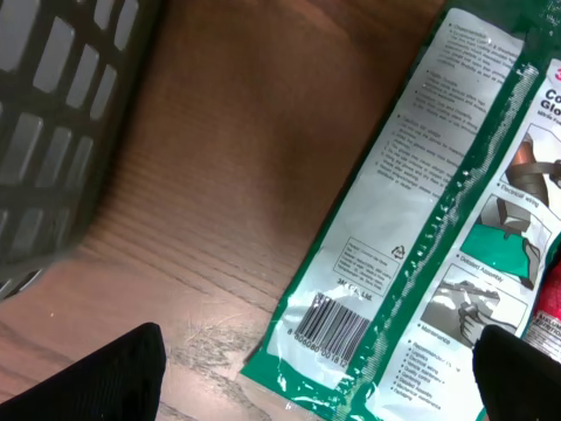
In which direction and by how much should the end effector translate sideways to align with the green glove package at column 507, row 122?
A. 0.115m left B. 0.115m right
B. 0.115m right
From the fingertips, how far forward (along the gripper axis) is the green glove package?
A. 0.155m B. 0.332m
A. 0.155m
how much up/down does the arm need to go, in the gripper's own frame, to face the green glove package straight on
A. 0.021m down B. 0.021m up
B. 0.021m up
